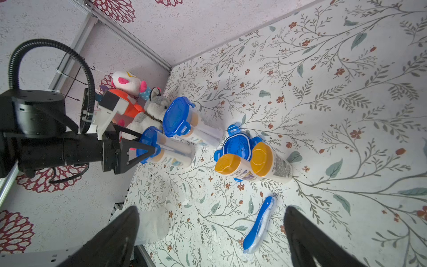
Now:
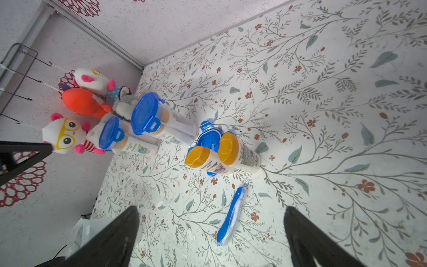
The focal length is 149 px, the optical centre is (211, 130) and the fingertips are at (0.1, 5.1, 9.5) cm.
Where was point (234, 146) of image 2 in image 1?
[268, 158]
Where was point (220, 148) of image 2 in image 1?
[253, 158]
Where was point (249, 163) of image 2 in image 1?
[282, 174]
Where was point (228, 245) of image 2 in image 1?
[255, 254]
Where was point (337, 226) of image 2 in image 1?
[386, 255]
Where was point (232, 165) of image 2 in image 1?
[264, 176]
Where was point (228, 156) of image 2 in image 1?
[262, 168]
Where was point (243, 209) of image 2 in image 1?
[272, 219]
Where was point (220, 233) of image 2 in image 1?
[247, 241]
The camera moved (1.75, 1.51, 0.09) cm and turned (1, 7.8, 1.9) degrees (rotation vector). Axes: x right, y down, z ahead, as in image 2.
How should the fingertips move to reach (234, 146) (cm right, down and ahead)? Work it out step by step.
Match in image 1: (268, 158)
Lens distortion: small
Corrected for the turn = (268, 158) rotated by (-1, -7.8, -1.9) degrees = (247, 158)
Shift in x = 247 - 234 = 13 px
Pixels from centre = 247 - 211 = 36 px
Depth = (focal length × move right - pixels from centre × move ahead) / shift = (149 × 1.75 - 36 × 0.09) / 13 = (260.75 - 3.24) / 13 = 257.51 / 13 = 19.8 cm
Right of the camera = (x - centre x) × depth / focal length = (234 - 211) × 19.8 / 149 = 3.1 cm
Down from the camera = (y - centre y) × depth / focal length = (146 - 130) × 19.8 / 149 = 2.1 cm
From the fingertips = (right, down, depth) - fingertips = (3.1, 2.1, 19.8) - (0.1, 5.1, 9.5) = (3.0, -3.0, 10.3) cm
If I closed now, would that point be between the fingertips? no
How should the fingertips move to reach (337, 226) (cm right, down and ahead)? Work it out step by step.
Match in image 1: (386, 255)
Lens distortion: small
Corrected for the turn = (386, 255) rotated by (-1, -7.8, -1.9) degrees = (349, 237)
Shift in x = 349 - 337 = 12 px
Pixels from centre = 349 - 211 = 138 px
Depth = (focal length × move right - pixels from centre × move ahead) / shift = (149 × 1.75 - 138 × 0.09) / 12 = (260.75 - 12.42) / 12 = 248.33 / 12 = 20.7 cm
Right of the camera ≈ 17.5 cm
Down from the camera ≈ 12.4 cm
From the fingertips = (right, down, depth) - fingertips = (17.5, 12.4, 20.7) - (0.1, 5.1, 9.5) = (17.4, 7.3, 11.2) cm
If I closed now, would that point be between the fingertips? no
